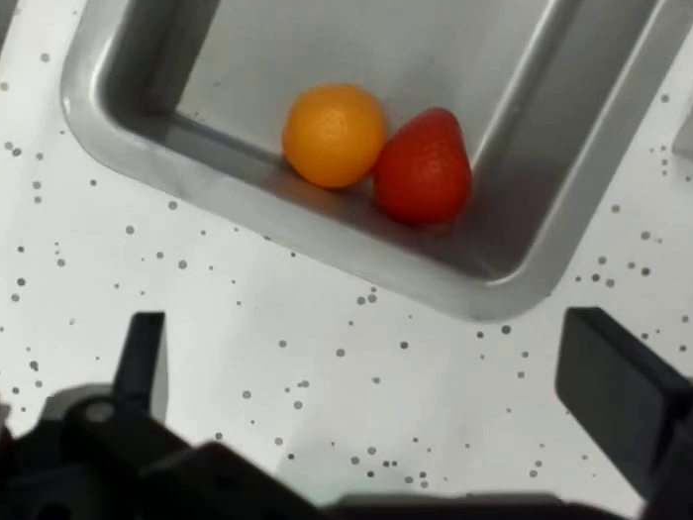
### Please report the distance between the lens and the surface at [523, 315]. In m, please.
approximately 0.263 m

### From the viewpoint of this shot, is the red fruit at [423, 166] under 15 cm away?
no

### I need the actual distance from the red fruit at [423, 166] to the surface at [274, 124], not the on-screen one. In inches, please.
approximately 2.7 in

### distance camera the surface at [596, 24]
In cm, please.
approximately 26.9 cm

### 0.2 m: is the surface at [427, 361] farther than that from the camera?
yes

